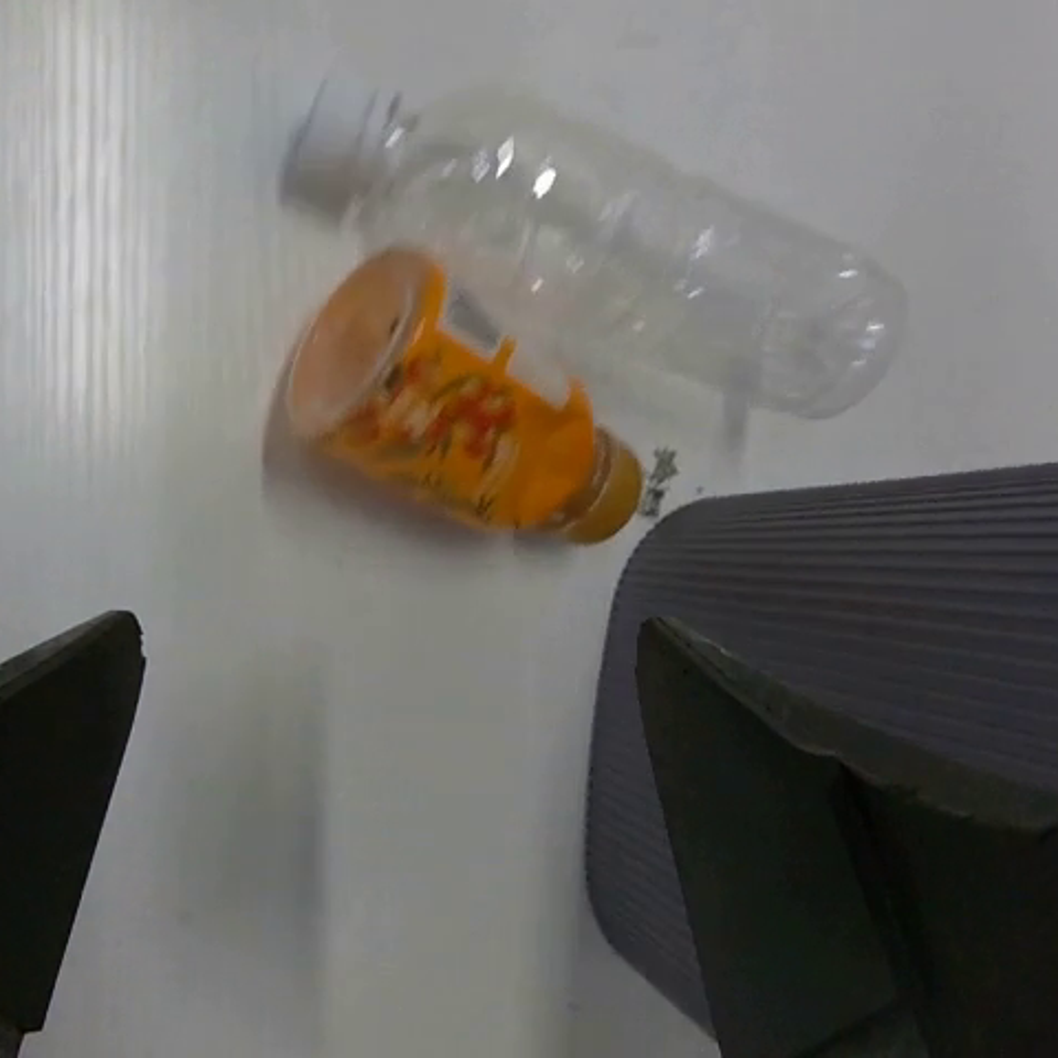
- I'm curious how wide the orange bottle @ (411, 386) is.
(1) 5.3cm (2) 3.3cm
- (1)
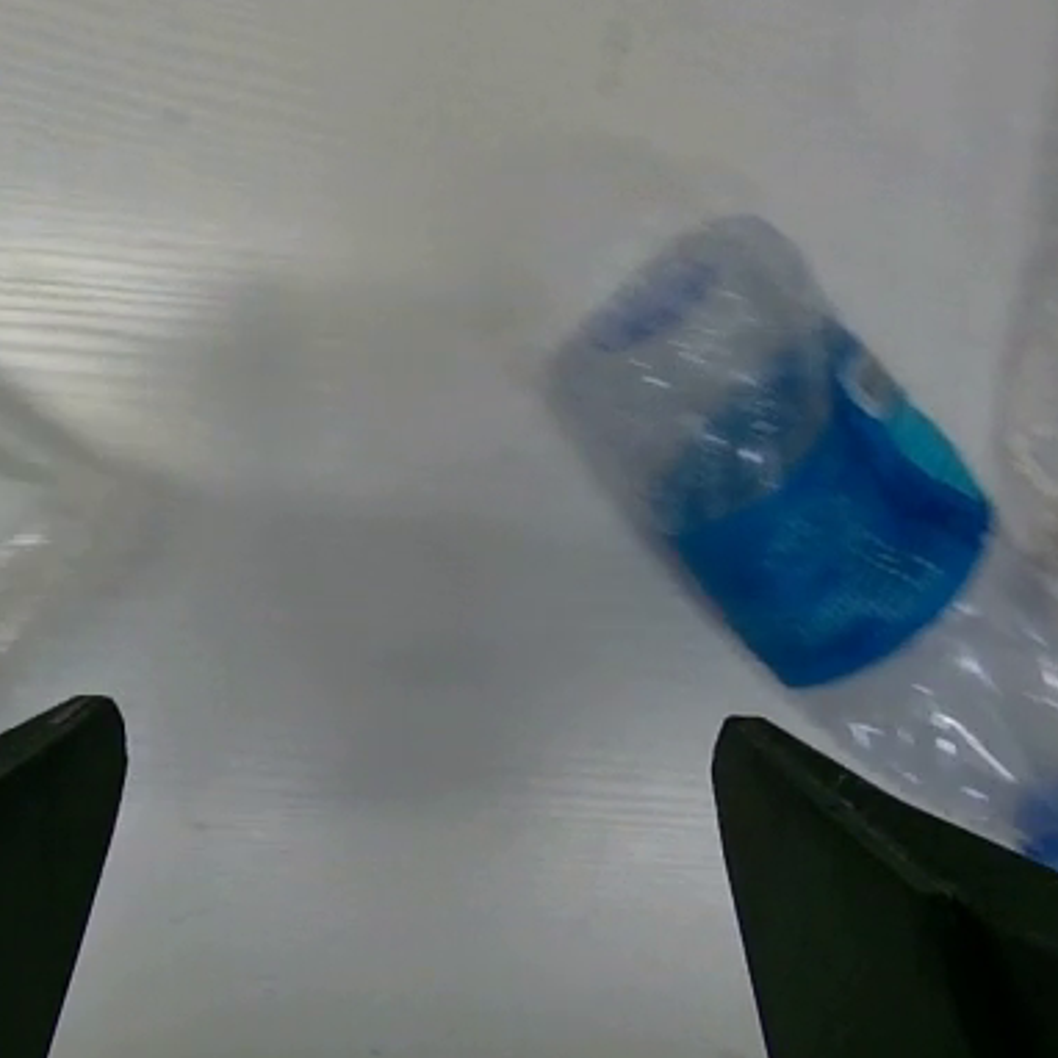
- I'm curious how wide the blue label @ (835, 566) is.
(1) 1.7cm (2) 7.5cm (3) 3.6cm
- (2)
